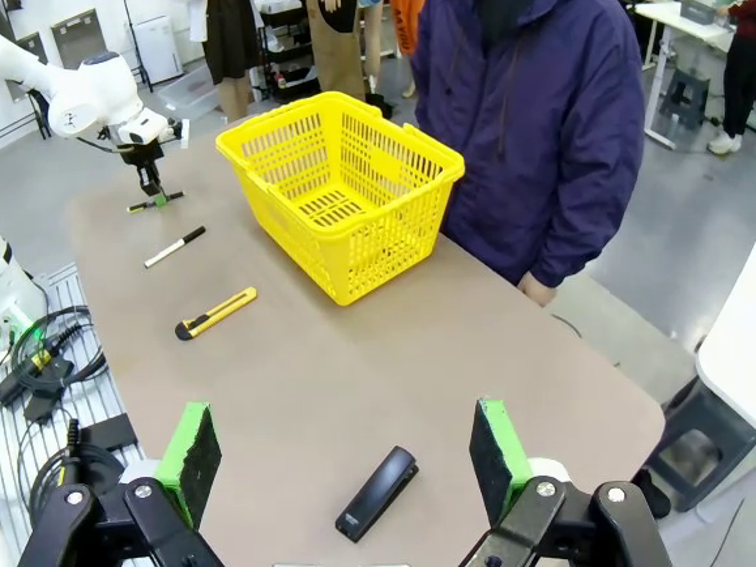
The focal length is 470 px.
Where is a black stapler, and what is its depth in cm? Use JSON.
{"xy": [378, 491], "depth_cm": 47.6}
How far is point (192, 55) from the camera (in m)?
3.964
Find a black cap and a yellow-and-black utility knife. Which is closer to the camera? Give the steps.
Black cap: at (196, 234), depth ~ 87.9 cm
Yellow-and-black utility knife: at (217, 314), depth ~ 72.5 cm
Comparison: 72.5 < 87.9
Closer to the camera: yellow-and-black utility knife
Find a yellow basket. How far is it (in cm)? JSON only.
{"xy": [340, 188], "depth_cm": 93.5}
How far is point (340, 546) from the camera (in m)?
0.473
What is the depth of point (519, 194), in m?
0.730
